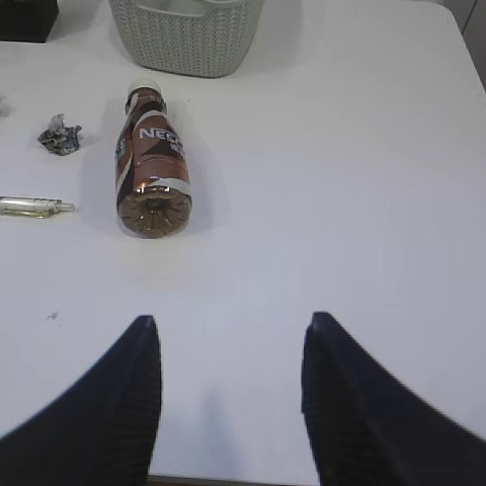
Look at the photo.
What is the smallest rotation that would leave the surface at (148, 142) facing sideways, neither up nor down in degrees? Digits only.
85
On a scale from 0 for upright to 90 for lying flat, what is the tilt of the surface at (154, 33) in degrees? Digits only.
10
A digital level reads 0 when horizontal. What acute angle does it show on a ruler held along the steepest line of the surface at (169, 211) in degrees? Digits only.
87
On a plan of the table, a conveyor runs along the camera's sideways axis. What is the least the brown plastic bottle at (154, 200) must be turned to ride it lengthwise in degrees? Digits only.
81
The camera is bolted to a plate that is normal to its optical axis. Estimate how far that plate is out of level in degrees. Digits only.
36
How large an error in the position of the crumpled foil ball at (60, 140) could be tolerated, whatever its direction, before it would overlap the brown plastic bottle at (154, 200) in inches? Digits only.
1.9
